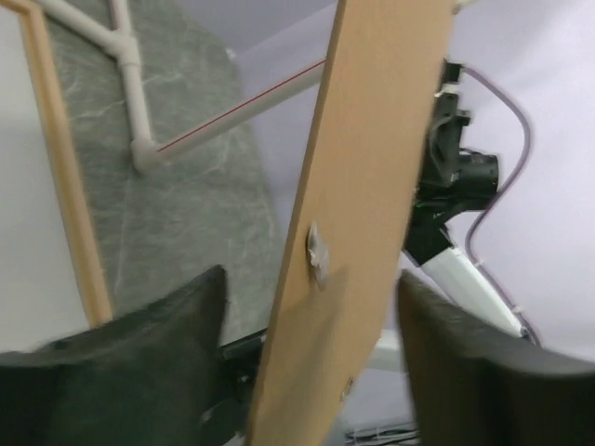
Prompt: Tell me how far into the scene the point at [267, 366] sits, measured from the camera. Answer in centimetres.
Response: 11.6 cm.

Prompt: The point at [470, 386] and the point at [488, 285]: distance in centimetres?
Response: 52.3 cm.

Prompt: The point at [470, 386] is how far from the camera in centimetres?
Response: 6.8 cm.

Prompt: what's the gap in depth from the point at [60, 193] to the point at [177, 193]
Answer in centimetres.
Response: 19.3 cm.

